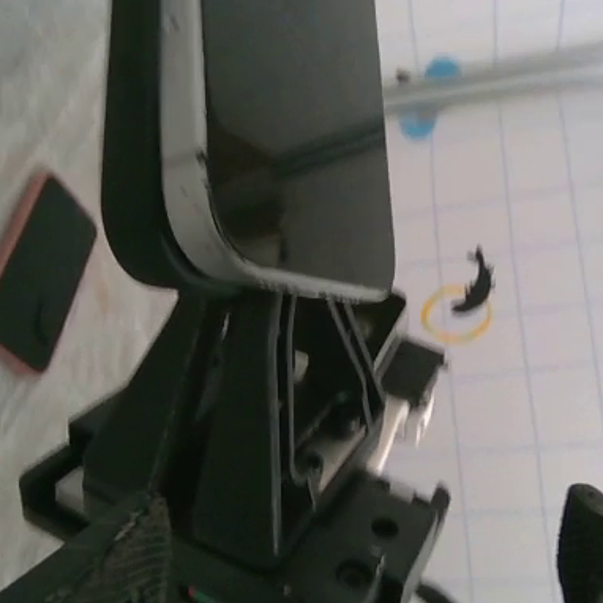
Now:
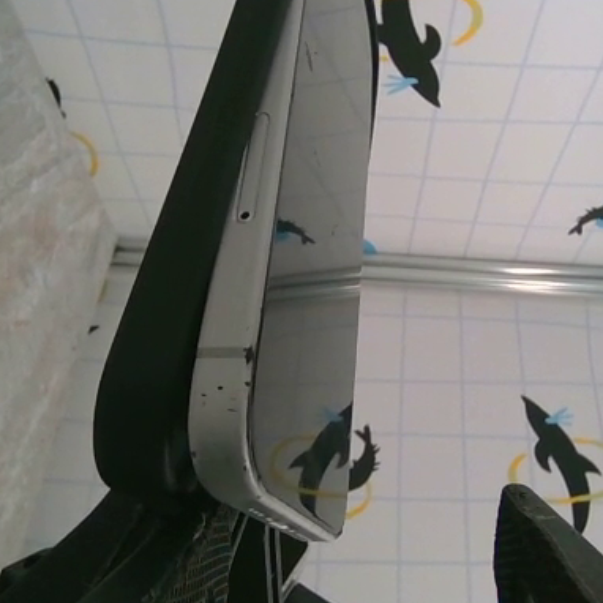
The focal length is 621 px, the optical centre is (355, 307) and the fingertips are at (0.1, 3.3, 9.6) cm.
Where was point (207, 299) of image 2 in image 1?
[160, 117]
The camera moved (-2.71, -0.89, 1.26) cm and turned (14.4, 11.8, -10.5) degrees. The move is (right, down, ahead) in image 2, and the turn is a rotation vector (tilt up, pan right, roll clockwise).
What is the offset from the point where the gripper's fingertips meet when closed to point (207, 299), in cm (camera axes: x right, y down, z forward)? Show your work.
In image 1: (160, 117)
Lens distortion: small
Corrected for the turn = (160, 117) rotated by (-14.4, -11.8, 10.5) degrees = (49, 225)
Parallax in x = 49 - 207 = -158 px
Pixels from centre = 49 - 355 = -306 px
Depth = (focal length · move right - pixels from centre · move ahead) / parallax = (621 · (-2.71) - (-306) · 1.26) / (-158) = (-1682.91 - (-385.56)) / (-158) = -1297.35 / (-158) = 8.2 cm
Right of the camera = (x - centre x) · depth / focal length = (207 - 355) · 8.2 / 621 = -2.0 cm
Down from the camera = (y - centre y) · depth / focal length = (299 - 307) · 8.2 / 621 = -0.1 cm
From the fingertips = (right, down, depth) - fingertips = (-2.0, -0.1, 8.2) - (0.1, 3.3, 9.6) = (-2.1, -3.4, -1.4) cm
Between the fingers? no
